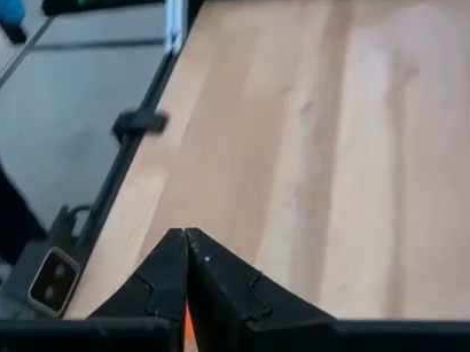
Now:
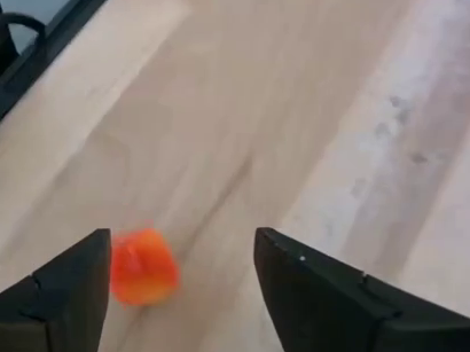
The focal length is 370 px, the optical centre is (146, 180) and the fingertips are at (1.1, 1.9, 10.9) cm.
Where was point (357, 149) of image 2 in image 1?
[279, 216]
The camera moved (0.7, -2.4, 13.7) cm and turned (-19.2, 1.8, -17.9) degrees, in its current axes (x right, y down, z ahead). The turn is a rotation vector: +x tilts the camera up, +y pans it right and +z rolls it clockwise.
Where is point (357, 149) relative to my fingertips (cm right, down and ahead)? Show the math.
In image 1: (279, 216)
Lens distortion: small
Without the rotation = (279, 216) rotated by (19.2, -1.8, 17.9) degrees = (269, 130)
Parallax in x = 269 - 357 = -88 px
Pixels from centre = 269 - 146 = 123 px
Depth = (focal length * move right - pixels from centre * move ahead) / parallax = (370 * 0.7 - 123 * 13.7) / (-88) = (259 - 1685.1) / (-88) = -1426.1 / (-88) = 16.2 cm
Right of the camera = (x - centre x) * depth / focal length = (357 - 146) * 16.2 / 370 = 9.2 cm
Down from the camera = (y - centre y) * depth / focal length = (149 - 180) * 16.2 / 370 = -1.4 cm
Offset = (right, down, depth) - fingertips = (9.2, -1.4, 16.2) - (1.1, 1.9, 10.9) = (8.1, -3.3, 5.3) cm
Between the fingers? no
